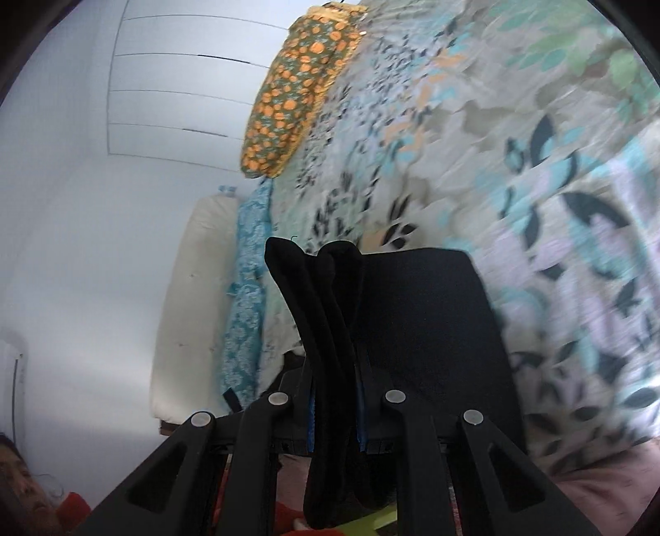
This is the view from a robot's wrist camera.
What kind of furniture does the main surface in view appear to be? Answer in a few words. A bed
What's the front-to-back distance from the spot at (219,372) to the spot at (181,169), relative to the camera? 92.0 centimetres, approximately.
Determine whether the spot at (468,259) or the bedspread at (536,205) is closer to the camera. That would be the bedspread at (536,205).
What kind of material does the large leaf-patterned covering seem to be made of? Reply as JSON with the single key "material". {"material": "fabric"}
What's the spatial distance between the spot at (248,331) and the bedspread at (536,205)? Somewhere around 114.5 centimetres.
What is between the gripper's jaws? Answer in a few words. Folded black cloth
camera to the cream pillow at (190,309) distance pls I'd estimate 129.0 centimetres.
